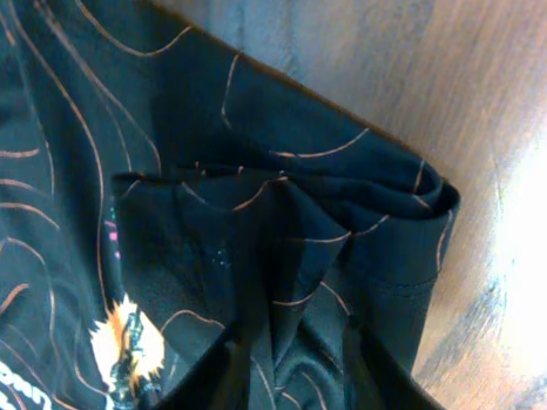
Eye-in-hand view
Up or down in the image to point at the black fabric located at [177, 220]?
up
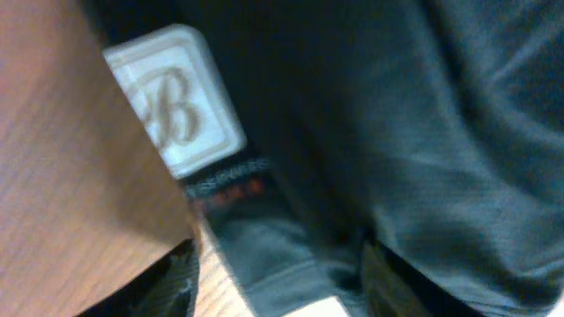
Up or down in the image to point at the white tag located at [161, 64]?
up
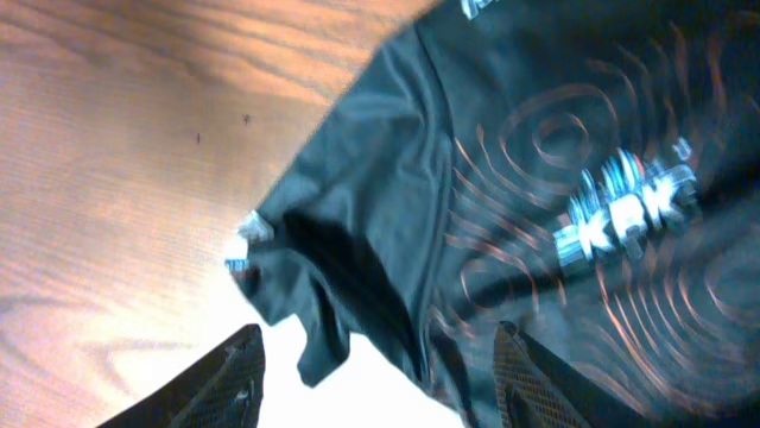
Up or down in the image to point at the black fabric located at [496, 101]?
up
